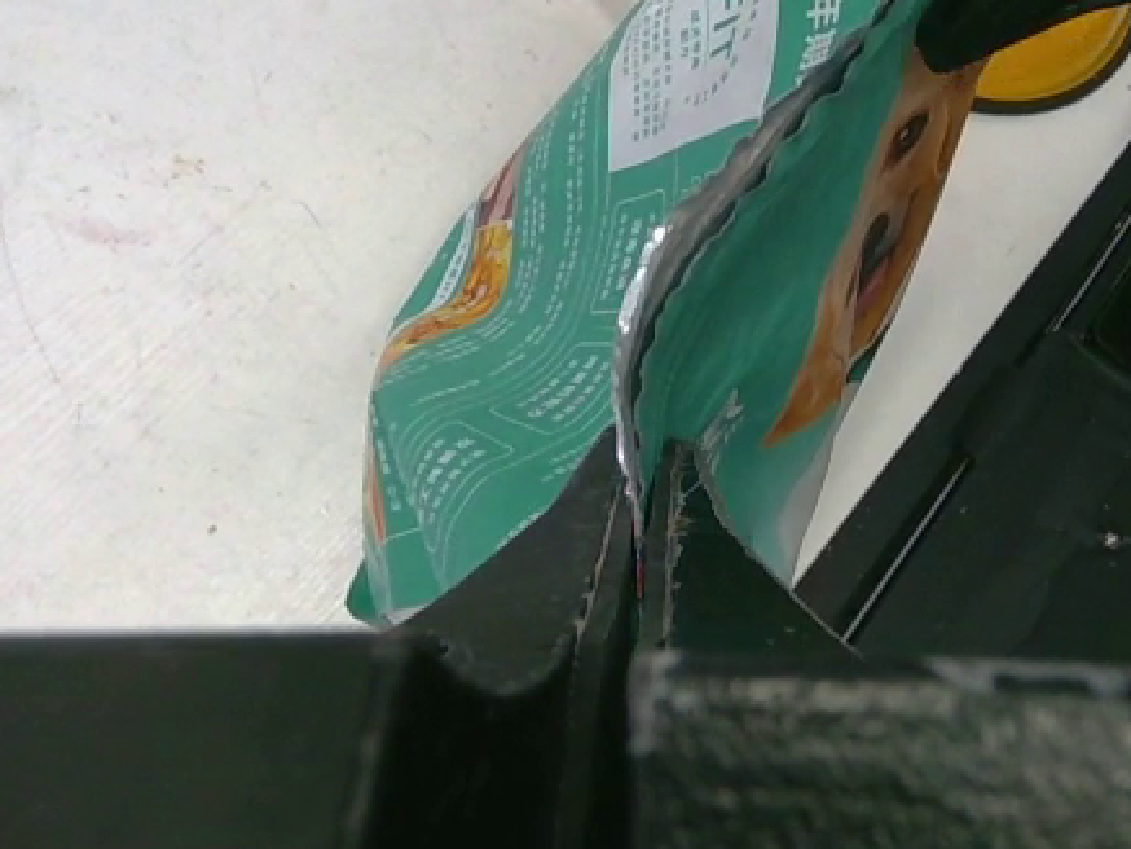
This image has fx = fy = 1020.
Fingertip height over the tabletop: 33 centimeters
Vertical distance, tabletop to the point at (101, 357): 0 centimeters
